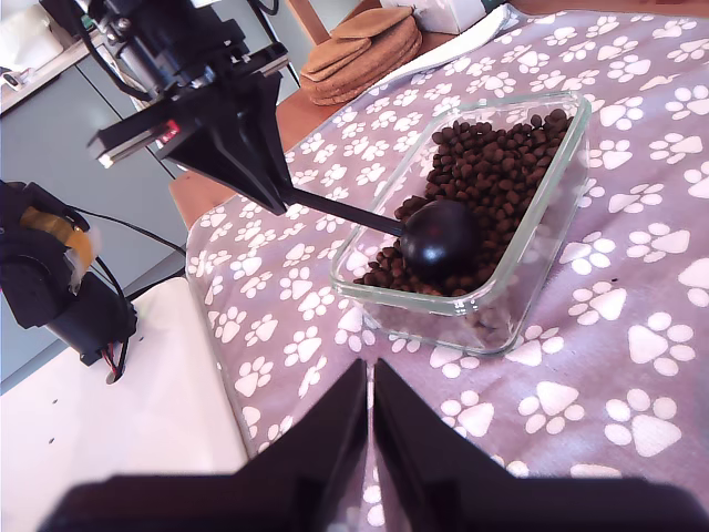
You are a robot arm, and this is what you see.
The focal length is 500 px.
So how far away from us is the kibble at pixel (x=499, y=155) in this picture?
Around 343 millimetres.
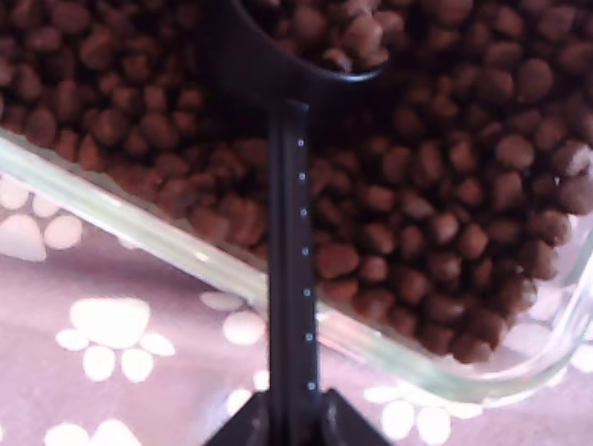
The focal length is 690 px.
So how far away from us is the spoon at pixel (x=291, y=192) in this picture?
Around 144 millimetres.
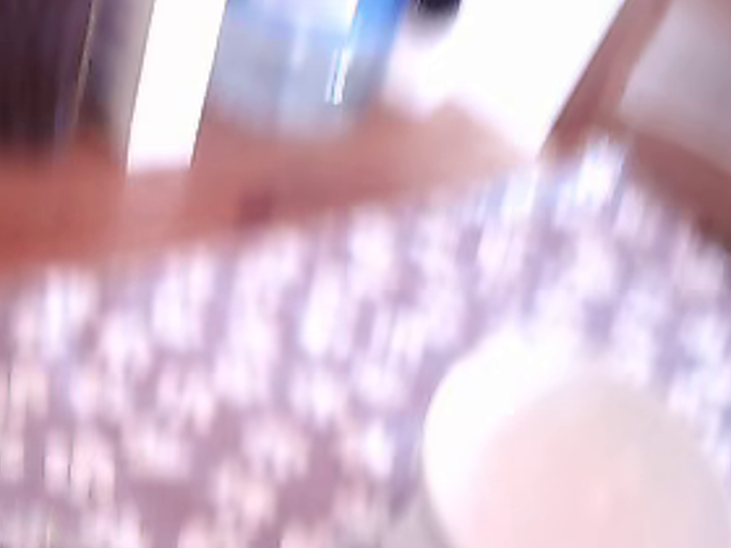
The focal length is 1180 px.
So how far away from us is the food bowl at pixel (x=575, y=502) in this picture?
Around 530 millimetres.
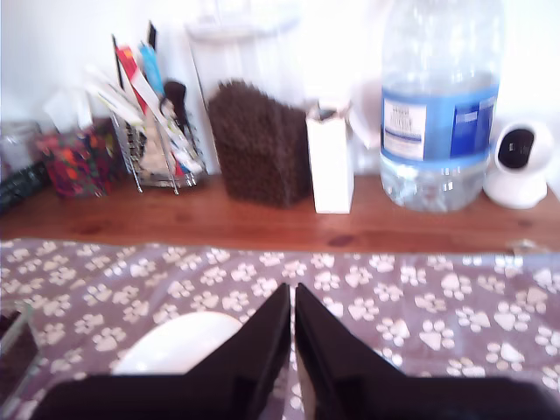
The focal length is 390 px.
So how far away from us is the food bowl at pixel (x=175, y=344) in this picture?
Around 318 millimetres.
